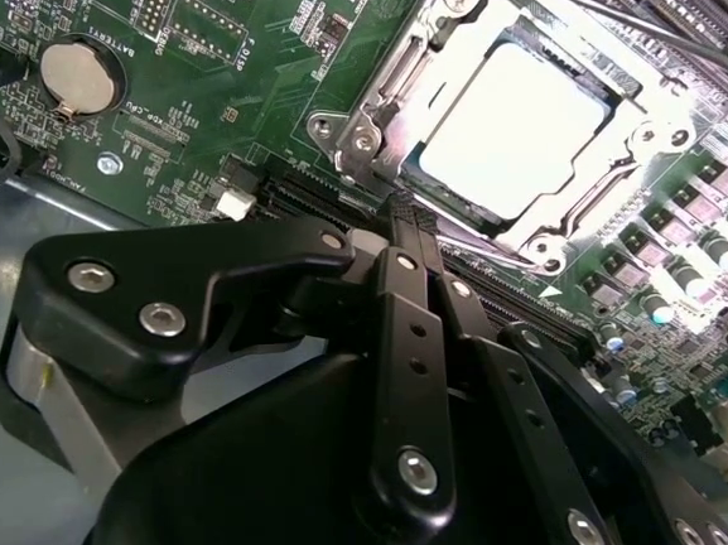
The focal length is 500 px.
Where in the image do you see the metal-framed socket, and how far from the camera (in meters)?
(367,133), 0.146 meters

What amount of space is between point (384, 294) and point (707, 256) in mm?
139

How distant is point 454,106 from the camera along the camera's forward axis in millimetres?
140

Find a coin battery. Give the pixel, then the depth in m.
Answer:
(83,76), 0.138 m

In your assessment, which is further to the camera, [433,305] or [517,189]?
[517,189]

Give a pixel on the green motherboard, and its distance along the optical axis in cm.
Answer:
(216, 38), 13.7 cm

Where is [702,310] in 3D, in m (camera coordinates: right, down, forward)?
(0.129, 0.015, 0.190)

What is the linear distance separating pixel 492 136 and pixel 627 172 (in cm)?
4.6

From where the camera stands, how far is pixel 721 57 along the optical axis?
13.7 centimetres

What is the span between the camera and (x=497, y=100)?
0.14 meters

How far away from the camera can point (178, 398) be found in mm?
75

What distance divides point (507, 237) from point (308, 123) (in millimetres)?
74

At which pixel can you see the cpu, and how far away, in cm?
[519,133], 14.4 cm

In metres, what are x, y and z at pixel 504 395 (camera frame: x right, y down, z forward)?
(0.024, 0.021, 0.086)

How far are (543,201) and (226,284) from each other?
110 mm

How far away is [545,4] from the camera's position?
5.05 inches

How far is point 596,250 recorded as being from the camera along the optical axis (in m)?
0.17

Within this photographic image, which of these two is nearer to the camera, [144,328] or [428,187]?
[144,328]

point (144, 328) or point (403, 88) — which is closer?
point (144, 328)

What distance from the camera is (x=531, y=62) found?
13.2cm

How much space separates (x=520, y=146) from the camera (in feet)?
0.48
